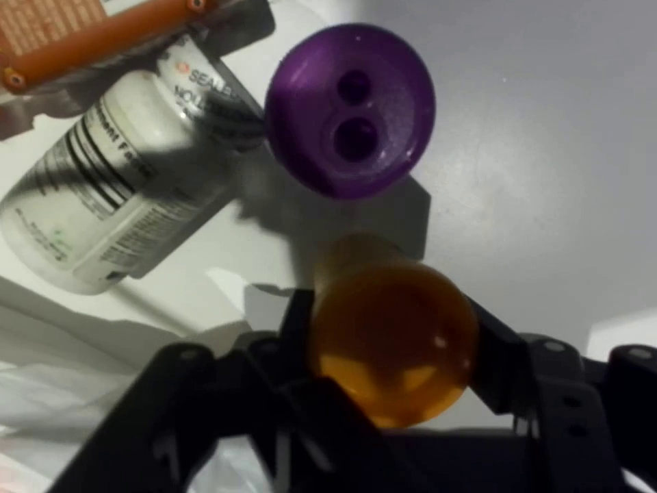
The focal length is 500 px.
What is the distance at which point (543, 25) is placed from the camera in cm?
18.2

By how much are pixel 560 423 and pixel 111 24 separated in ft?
0.450

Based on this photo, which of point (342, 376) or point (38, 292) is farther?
point (38, 292)

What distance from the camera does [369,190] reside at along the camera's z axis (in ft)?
0.450

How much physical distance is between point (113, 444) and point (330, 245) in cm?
12.8

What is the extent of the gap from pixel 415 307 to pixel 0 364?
0.403 feet

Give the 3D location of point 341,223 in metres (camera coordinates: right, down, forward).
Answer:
(0.005, -0.009, 0.201)

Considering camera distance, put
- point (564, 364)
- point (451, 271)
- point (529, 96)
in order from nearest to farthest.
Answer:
point (564, 364) → point (529, 96) → point (451, 271)

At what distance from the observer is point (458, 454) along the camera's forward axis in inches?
3.62

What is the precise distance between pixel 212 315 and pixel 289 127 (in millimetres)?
110

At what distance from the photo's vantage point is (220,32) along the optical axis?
17.1 cm

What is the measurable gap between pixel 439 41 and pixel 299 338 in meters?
0.118

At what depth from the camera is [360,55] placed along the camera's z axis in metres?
0.124

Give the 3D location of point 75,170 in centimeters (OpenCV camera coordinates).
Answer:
(-7.2, -2.2, 13.9)

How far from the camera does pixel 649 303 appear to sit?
0.230 metres

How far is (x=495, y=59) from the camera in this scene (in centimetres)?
18.4

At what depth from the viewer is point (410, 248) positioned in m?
0.209

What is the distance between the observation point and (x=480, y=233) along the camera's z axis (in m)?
0.210

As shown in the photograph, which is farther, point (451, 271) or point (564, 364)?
point (451, 271)

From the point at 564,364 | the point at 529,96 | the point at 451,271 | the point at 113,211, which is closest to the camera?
the point at 564,364

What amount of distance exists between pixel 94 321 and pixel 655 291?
24.2cm

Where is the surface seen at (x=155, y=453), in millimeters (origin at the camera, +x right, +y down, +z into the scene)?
(-31, 37, 86)

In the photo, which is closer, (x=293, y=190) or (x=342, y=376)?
(x=342, y=376)
